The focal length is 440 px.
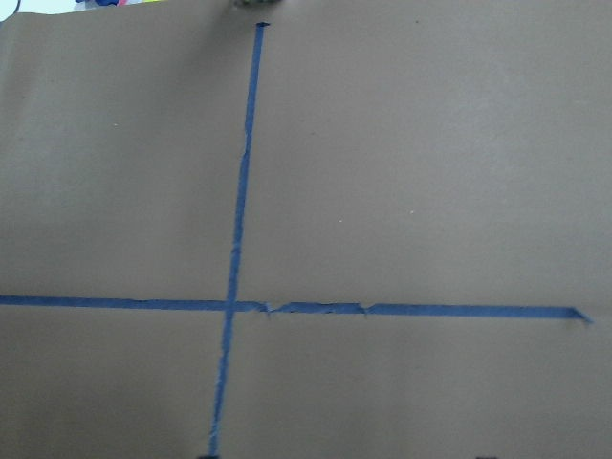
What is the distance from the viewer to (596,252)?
14.52 inches

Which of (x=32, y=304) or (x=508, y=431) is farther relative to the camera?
(x=32, y=304)

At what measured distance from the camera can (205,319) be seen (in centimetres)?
40.9

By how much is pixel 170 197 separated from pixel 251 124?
114 mm

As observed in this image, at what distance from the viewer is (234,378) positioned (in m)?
0.386

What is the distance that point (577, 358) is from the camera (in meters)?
0.345

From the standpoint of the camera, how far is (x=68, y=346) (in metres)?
0.426

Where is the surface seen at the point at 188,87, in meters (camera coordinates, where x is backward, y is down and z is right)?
(-0.500, -0.159, -0.134)

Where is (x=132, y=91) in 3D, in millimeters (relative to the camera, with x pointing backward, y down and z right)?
(-516, -160, -204)

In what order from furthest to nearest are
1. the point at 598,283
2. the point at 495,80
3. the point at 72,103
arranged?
the point at 72,103
the point at 495,80
the point at 598,283

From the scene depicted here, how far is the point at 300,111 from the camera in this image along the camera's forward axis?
1.516ft

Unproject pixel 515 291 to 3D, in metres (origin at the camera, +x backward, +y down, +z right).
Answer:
(-0.369, 0.053, 0.174)

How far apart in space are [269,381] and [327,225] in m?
0.149

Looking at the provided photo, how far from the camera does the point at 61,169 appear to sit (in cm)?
49.8

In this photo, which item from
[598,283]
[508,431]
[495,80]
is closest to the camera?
[508,431]

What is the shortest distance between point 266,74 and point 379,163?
0.166 metres

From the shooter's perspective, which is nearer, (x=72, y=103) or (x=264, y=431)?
(x=264, y=431)

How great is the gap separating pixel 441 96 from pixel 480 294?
200 mm

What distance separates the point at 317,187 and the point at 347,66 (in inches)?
5.57

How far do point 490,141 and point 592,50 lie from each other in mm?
142

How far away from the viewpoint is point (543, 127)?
0.414m

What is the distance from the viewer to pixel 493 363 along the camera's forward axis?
0.354m

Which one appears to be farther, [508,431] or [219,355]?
[219,355]
